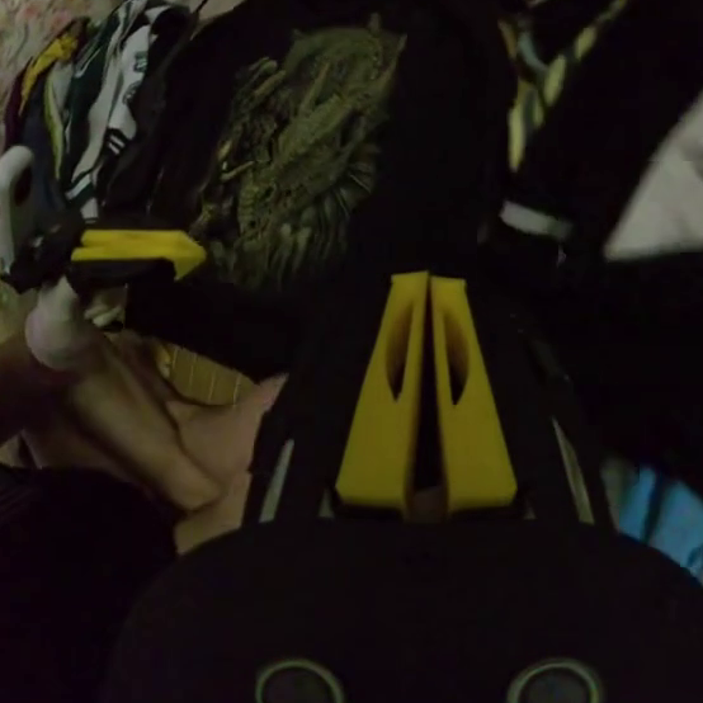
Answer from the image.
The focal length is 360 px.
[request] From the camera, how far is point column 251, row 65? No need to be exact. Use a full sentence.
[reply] The camera sees point column 251, row 65 at a depth of 64 centimeters.
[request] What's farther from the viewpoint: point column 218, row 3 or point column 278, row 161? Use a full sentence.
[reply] As for point column 218, row 3 and point column 278, row 161, the farther away is point column 218, row 3.
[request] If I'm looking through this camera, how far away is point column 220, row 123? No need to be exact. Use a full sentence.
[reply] From where the picture was taken, point column 220, row 123 is about 68 centimeters away.
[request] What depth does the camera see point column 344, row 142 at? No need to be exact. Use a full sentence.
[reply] Seen from the camera, point column 344, row 142 lies at a depth of 54 centimeters.
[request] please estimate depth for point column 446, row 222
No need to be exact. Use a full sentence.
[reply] Seen from the camera, point column 446, row 222 lies at a depth of 47 centimeters.
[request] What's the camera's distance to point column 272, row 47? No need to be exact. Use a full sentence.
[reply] The camera is separated from point column 272, row 47 by 62 centimeters.
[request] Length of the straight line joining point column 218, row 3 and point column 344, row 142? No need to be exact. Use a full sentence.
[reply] From point column 218, row 3 to point column 344, row 142 it is 129 centimeters.
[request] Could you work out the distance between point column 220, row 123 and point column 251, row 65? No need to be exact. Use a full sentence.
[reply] Point column 220, row 123 and point column 251, row 65 sit about 15 centimeters from each other.
